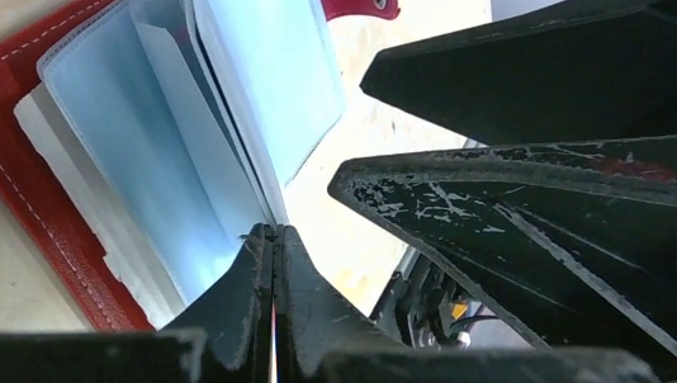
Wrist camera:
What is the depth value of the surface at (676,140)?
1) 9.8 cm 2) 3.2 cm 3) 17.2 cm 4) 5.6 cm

1

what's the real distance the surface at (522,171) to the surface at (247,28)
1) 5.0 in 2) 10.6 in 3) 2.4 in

1

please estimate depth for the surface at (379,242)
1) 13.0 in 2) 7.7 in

1

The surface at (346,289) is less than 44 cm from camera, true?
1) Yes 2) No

1

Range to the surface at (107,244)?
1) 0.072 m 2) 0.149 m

2

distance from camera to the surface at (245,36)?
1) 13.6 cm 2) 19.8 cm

2

